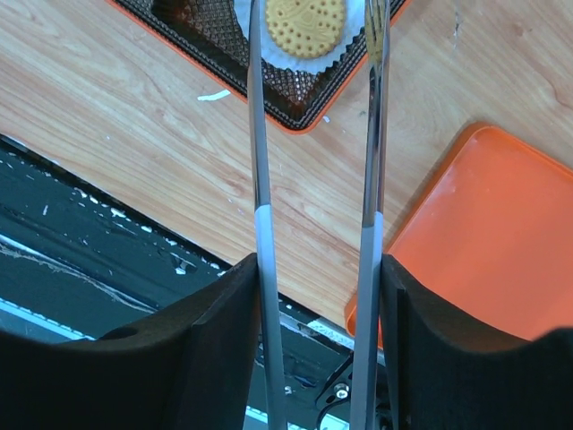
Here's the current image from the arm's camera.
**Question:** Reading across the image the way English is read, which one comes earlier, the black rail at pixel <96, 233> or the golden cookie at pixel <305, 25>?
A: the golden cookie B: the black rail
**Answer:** B

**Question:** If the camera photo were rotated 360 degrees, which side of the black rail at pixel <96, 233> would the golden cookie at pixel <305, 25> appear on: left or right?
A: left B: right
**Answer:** B

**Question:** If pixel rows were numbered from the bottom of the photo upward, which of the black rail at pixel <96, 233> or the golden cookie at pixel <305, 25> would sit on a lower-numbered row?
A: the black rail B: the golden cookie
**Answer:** A

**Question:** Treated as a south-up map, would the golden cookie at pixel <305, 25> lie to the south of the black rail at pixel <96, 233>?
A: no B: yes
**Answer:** B

